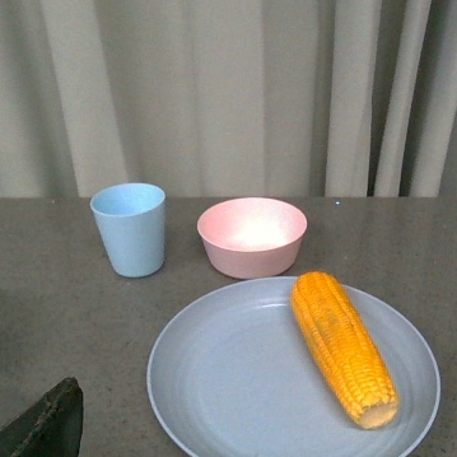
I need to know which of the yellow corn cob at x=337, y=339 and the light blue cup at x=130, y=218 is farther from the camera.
The light blue cup, I'd say.
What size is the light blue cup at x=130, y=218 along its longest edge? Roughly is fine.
I'd say 10 cm.
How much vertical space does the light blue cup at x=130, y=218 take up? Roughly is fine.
I'd say 8 cm.
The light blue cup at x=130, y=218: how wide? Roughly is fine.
7 cm
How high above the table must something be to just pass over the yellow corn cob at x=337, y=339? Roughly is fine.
It reaches 5 cm.
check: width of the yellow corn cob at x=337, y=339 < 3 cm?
no
